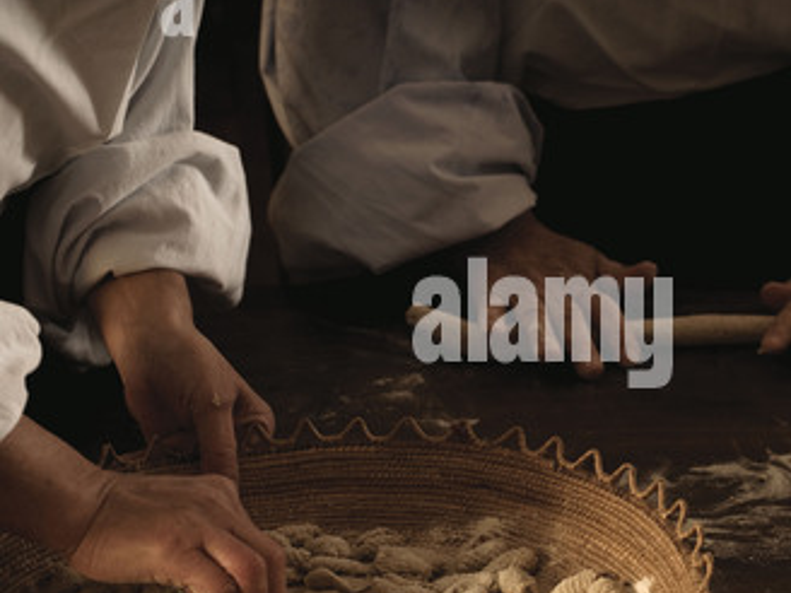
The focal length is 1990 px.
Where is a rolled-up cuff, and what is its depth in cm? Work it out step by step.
Pixel: (406, 179)
Opposite edges: (276, 237), (536, 121)
Size in the image = √((536 − 276)² + (237 − 121)²) = 285 px
Real size ≈ 22.1 cm
Depth = focal length × real size / size in the image = 1990 × 22.1 / 285 = 154.3 cm
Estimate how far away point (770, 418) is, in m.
1.371
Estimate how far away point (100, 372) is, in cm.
143.0
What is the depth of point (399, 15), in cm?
154.1
